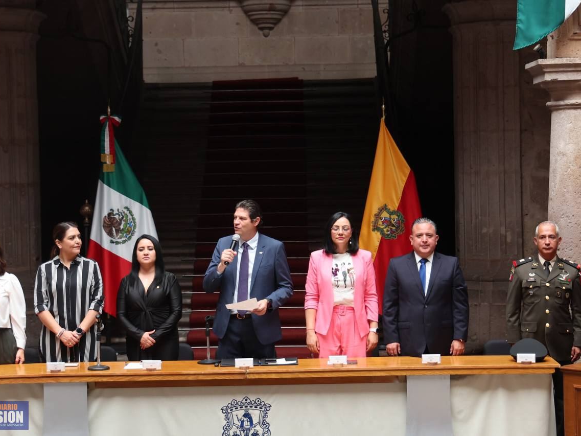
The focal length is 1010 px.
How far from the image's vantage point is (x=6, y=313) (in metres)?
6.22

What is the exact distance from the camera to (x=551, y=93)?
701 cm

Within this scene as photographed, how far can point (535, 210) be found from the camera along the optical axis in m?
9.24

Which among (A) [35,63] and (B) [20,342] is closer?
(B) [20,342]

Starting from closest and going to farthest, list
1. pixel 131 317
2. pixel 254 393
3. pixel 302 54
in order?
pixel 254 393, pixel 131 317, pixel 302 54

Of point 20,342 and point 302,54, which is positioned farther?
point 302,54

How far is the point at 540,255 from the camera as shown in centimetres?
635

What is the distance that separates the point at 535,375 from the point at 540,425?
0.89 feet

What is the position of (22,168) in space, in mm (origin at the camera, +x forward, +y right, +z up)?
(9402, -2503, 459)

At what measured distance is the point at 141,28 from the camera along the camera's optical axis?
12511mm

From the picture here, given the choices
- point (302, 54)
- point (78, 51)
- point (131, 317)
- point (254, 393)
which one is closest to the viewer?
point (254, 393)

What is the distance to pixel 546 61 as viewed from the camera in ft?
22.5

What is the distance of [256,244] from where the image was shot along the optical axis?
6.38 metres

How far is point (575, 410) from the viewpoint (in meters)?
5.42

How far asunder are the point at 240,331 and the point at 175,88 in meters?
9.57

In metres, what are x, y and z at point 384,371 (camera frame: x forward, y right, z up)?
(5.42, 0.50, -0.82)

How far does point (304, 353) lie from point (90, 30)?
5.29 meters

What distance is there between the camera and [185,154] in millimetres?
13040

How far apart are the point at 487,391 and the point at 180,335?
426 cm

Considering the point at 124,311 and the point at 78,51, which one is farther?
the point at 78,51

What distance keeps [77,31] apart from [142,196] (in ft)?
11.5

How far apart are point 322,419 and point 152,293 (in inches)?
60.0

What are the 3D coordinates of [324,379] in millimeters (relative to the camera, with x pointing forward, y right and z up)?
(5483, 183, -877)
